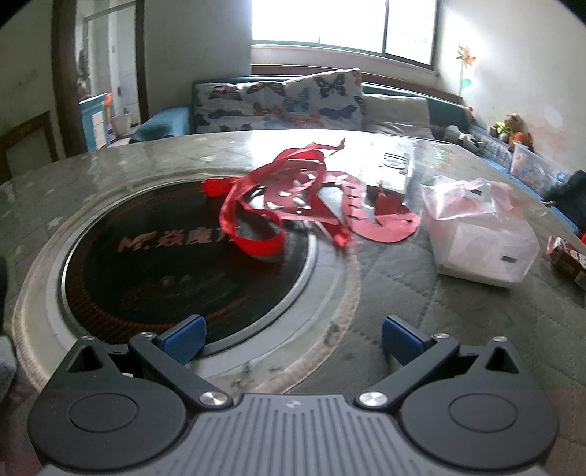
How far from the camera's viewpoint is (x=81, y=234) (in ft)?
0.686

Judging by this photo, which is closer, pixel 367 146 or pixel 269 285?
pixel 269 285

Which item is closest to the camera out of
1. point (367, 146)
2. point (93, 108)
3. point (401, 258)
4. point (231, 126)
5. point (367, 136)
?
point (401, 258)

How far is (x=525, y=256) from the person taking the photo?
14.7 centimetres

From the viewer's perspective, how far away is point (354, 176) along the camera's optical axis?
29.4 cm

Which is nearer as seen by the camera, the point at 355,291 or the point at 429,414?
the point at 429,414

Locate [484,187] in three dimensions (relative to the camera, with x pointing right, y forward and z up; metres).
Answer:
(0.167, 0.189, 0.058)

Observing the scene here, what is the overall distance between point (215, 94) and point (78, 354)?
170.2 centimetres

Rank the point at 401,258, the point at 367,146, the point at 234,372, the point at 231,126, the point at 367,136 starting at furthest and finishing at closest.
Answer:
the point at 231,126 > the point at 367,136 > the point at 367,146 > the point at 401,258 > the point at 234,372

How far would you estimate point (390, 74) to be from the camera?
6.922 ft

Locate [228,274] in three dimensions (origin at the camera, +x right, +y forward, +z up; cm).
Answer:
(-4.4, 18.3, -1.5)

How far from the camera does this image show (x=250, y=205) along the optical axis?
24.1 centimetres

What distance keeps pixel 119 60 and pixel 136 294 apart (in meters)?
4.481

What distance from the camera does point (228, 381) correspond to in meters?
0.120

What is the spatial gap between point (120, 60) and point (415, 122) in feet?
13.200

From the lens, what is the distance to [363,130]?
5.312 feet

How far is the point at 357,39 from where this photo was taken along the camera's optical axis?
1.981 meters

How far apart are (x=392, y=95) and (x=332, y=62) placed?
762 mm

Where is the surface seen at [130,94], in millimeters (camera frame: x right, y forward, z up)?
(-2369, 2936, 2325)

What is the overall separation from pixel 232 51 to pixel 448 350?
196.6 cm

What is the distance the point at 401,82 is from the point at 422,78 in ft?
1.847

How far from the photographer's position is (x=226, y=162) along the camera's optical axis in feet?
1.110

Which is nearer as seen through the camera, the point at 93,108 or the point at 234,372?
the point at 234,372
